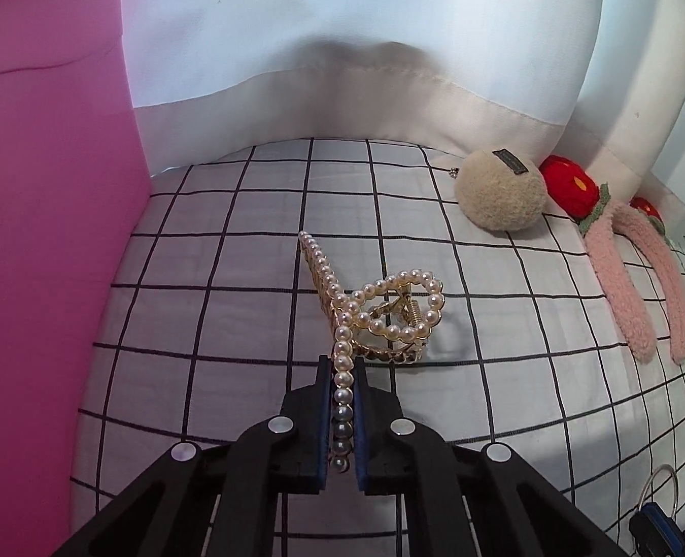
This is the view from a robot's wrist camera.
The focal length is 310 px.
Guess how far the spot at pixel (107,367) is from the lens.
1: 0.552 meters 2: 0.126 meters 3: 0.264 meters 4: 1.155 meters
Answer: 2
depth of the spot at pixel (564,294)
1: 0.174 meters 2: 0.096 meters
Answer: 1
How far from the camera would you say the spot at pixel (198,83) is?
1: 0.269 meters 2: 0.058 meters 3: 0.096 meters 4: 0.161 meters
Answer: 4
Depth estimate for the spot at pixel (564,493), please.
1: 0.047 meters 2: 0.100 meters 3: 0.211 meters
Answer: 2
